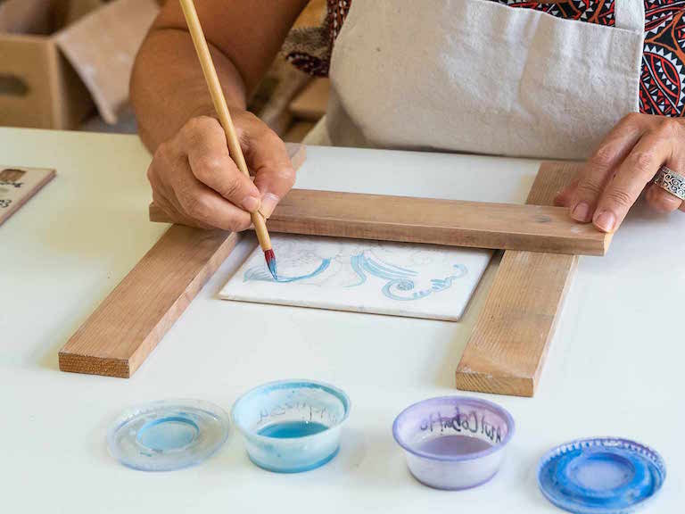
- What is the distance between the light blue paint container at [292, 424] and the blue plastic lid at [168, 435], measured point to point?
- 0.08 meters
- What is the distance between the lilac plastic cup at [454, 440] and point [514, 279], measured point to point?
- 0.19 meters
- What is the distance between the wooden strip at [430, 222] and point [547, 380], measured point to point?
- 0.21 meters
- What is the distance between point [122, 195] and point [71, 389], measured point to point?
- 0.31 meters
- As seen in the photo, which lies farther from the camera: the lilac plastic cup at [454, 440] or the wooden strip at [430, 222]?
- the wooden strip
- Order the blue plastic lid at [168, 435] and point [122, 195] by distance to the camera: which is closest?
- the blue plastic lid at [168, 435]
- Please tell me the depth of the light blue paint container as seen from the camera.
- 0.92 meters
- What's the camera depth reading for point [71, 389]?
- 0.98 meters
